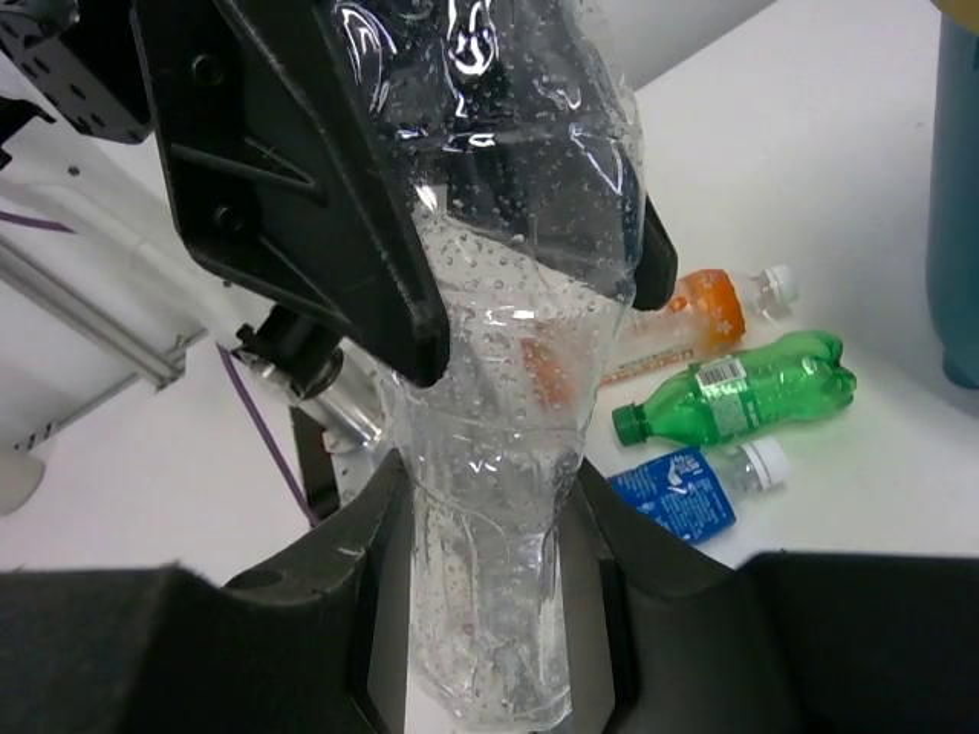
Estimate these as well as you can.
What's the span of the green bottle located at (x=725, y=398) along its longest direction?
153 mm

I want to know how far the green bottle located at (x=725, y=398) is from the camera.
396 mm

Say the depth of the orange bottle located at (x=712, y=309).
443 mm

For this image, determine the depth of the blue bottle located at (x=953, y=228).
304 mm

